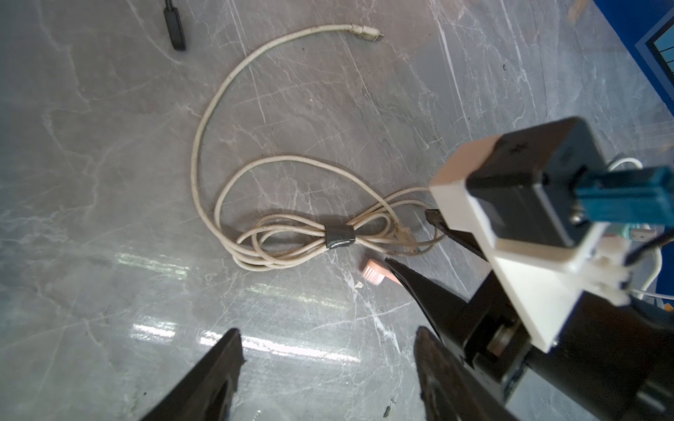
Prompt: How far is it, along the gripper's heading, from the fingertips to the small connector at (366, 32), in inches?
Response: It's 7.9 in.

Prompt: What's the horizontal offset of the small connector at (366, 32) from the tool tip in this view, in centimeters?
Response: Approximately 3.4 cm to the right.

